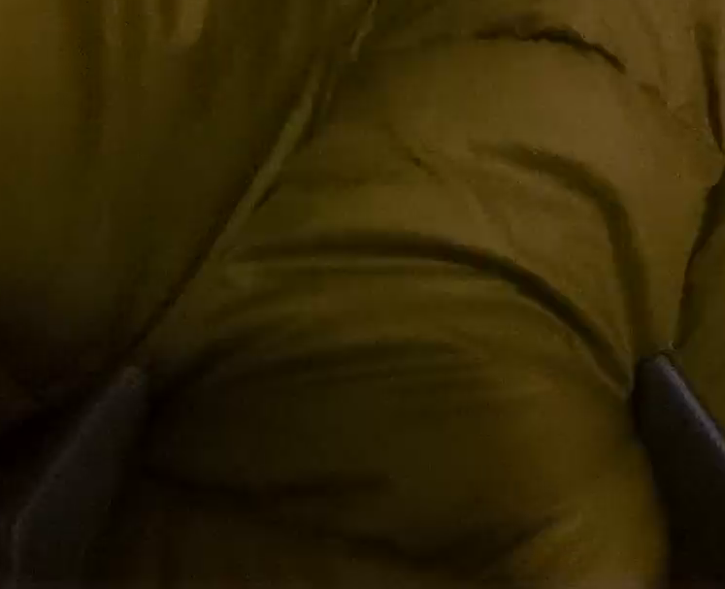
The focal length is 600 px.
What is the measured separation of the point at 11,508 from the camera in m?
0.075

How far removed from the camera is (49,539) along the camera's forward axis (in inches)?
3.09

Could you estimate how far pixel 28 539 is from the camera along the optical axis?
0.073 metres

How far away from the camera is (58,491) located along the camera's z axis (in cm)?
8.5

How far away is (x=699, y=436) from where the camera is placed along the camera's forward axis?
0.303 ft

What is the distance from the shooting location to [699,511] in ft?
0.287

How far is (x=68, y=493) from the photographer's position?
0.088 metres

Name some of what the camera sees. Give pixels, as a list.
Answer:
- dark olive puffer jacket (487, 132)

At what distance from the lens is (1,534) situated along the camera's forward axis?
70 mm
